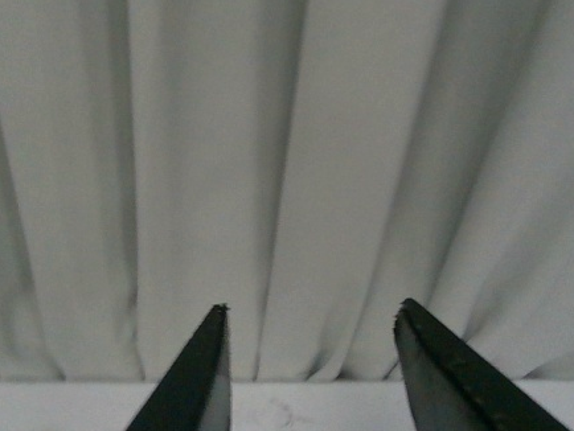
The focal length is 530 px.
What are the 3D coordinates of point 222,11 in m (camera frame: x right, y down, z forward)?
(-0.033, -0.106, 0.268)

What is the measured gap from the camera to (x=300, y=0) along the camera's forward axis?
276mm

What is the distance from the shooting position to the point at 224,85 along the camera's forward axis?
0.293 m

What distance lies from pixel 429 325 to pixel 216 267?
291 millimetres

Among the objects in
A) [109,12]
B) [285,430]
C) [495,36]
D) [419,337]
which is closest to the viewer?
[419,337]

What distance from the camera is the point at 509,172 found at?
32.8 cm

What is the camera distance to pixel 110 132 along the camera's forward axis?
0.974 feet

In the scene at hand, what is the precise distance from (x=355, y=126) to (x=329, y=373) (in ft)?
0.824

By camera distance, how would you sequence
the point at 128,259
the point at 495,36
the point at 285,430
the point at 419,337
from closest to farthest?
the point at 419,337, the point at 495,36, the point at 128,259, the point at 285,430

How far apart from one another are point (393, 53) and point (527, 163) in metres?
0.114

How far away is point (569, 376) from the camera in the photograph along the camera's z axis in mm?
508

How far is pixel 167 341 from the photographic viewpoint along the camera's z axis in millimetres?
422

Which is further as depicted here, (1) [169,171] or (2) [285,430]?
(2) [285,430]

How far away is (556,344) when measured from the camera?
459 mm

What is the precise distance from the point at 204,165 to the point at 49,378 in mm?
278

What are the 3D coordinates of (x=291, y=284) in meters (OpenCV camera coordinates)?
(0.003, 0.050, 0.383)

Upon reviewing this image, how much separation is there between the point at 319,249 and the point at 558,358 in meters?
0.271

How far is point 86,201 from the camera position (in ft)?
1.052

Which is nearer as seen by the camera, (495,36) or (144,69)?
(144,69)

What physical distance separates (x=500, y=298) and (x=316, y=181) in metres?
0.179

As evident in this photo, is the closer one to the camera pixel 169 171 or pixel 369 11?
pixel 369 11

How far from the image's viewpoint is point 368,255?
35.9 centimetres

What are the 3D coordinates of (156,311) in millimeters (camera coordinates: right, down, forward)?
(-98, 72, 393)
